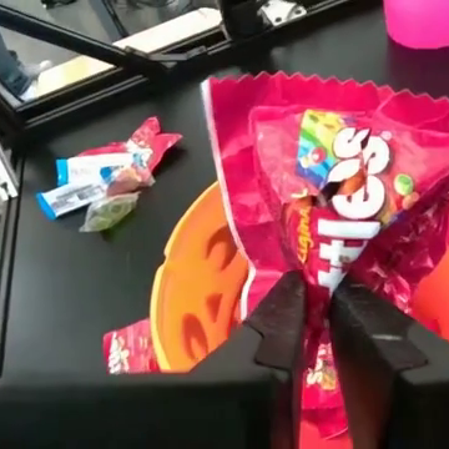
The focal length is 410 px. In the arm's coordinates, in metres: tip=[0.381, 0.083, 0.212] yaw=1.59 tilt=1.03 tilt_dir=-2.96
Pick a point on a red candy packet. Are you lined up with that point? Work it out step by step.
Red candy packet: at (364, 175)
Spot straight below the gripper: (316, 292)
Gap right in the picture ≈ 0.016 m
Gap up in the picture ≈ 0.013 m
Picture right, in the arm's axes = (cos(yaw), sin(yaw)) = (cos(1.59), sin(1.59)) = (-0.019, 1.000)
Picture up, in the arm's axes = (-sin(yaw), cos(yaw)) = (-1.000, -0.019)
Move = gap right * picture right + gap up * picture up = 0.016 * (-0.019, 1.000) + 0.013 * (-1.000, -0.019) = (-0.013, 0.016) m
New position = tip + move = (0.381, 0.083) + (-0.013, 0.016) = (0.368, 0.099) m
Length of the move = sqrt((-0.013)^2 + 0.016^2) = 0.021 m
Lined up (within 0.02 m)? 0.021 >= 0.02, so no
